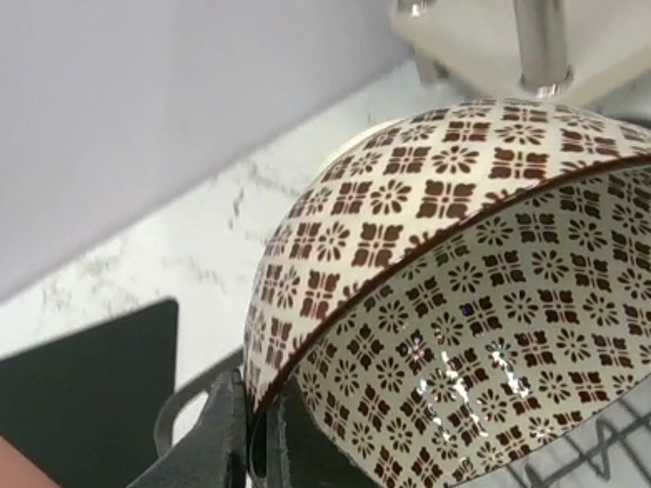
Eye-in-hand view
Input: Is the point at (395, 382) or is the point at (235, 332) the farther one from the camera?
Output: The point at (235, 332)
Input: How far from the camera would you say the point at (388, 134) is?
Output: Approx. 0.132 metres
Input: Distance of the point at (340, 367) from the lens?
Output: Approx. 0.182 metres
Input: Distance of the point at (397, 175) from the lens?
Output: Approx. 0.117 metres
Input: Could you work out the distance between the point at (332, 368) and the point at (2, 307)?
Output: Approx. 0.503 metres
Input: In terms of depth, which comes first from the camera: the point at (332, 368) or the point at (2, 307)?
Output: The point at (332, 368)
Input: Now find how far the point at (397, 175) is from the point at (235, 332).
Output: Approx. 0.351 metres
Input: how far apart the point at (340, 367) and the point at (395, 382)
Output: Approx. 0.018 metres
